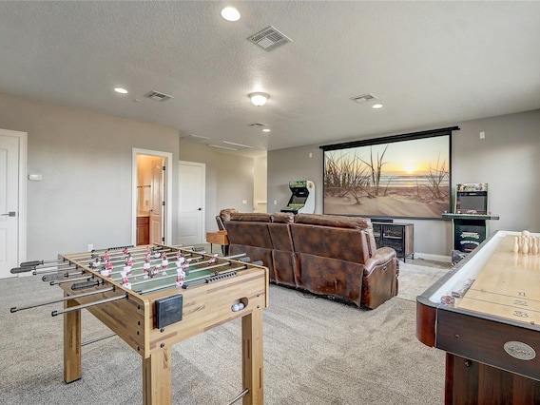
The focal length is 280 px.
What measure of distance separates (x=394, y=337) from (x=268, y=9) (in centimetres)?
278

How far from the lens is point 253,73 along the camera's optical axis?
327 centimetres

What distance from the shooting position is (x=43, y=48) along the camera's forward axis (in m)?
2.84

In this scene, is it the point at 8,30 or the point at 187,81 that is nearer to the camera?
the point at 8,30

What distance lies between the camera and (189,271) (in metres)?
1.59

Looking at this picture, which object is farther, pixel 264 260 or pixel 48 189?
pixel 48 189

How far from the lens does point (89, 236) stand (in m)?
4.87

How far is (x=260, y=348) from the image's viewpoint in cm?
146

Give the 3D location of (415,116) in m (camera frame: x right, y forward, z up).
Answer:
(2.47, 4.72, 1.45)

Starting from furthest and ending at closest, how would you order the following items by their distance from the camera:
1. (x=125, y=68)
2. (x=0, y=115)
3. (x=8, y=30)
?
(x=0, y=115)
(x=125, y=68)
(x=8, y=30)

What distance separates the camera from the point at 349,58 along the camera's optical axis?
2.87 metres

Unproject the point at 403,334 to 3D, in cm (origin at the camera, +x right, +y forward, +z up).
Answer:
(112, 235, -111)

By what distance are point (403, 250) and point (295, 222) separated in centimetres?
291

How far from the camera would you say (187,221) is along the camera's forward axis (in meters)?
7.42

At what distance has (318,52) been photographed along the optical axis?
9.09 ft

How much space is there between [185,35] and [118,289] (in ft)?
7.51

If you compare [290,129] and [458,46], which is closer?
[458,46]

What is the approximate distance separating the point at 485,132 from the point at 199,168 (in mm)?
6299

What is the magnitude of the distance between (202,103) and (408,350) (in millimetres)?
3988

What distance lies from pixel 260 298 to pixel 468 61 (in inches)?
125

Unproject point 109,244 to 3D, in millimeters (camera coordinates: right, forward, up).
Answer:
(-2813, 5105, -747)

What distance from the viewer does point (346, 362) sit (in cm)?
195

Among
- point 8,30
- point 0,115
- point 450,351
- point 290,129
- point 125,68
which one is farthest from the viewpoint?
point 290,129
